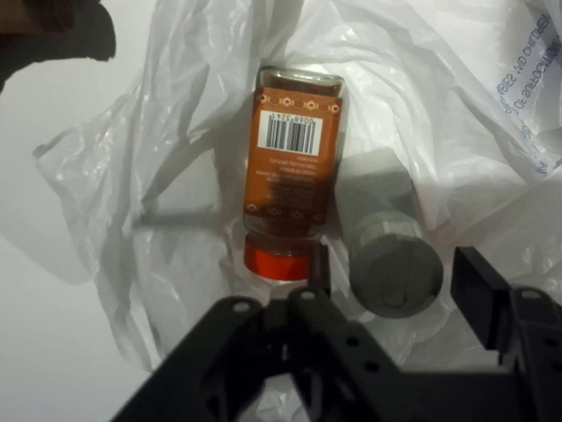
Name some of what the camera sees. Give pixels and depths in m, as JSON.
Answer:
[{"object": "white plastic bag", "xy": [500, 217], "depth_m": 0.216}]

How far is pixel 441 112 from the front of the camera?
22.3cm

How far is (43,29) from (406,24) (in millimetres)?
177

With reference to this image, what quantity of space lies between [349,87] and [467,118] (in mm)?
64

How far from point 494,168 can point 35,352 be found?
33.4 cm

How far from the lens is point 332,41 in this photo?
0.731 feet

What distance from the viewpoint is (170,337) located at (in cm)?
22.0

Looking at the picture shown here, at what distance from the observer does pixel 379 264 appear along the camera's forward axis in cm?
15.0

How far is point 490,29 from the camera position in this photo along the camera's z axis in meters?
0.20

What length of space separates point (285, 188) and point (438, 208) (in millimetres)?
83

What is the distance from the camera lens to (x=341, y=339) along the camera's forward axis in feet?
0.31

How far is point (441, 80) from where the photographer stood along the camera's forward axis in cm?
21.8

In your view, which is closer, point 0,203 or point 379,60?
point 379,60

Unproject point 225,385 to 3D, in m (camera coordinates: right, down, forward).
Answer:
(-0.013, 0.040, 0.100)

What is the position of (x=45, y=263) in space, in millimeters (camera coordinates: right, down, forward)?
(-159, 36, 305)

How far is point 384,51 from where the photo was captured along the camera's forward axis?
0.726 ft

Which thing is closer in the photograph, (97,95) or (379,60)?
(379,60)

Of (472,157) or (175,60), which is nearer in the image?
(175,60)
